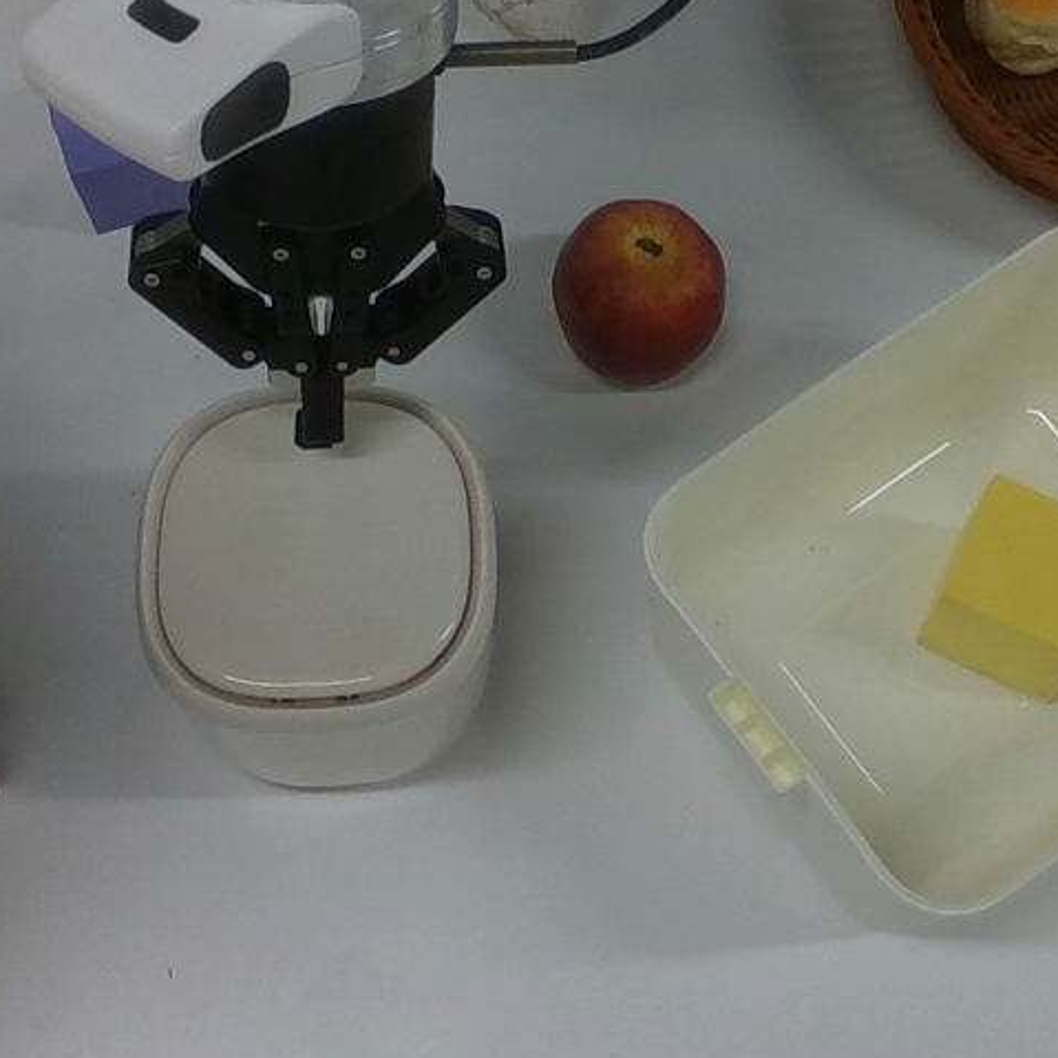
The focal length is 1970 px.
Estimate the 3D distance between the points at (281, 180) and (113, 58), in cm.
7.6
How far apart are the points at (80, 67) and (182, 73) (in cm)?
2.9
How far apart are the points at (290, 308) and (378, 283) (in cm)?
3.1
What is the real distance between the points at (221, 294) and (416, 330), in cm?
6.7
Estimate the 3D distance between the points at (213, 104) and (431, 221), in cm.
13.2
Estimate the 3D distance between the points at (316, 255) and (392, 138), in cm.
7.1
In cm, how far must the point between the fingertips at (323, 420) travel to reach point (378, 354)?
4.8
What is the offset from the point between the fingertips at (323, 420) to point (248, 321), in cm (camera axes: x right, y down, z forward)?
-2.1, -3.7, -4.3
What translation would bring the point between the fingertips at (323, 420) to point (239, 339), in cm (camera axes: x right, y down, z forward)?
-2.2, -3.1, -5.2
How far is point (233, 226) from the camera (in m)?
0.64
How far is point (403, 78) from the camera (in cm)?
57.2
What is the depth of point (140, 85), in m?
0.53
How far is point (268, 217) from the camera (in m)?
0.61
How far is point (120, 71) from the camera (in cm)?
53.2
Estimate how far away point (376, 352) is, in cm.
69.4
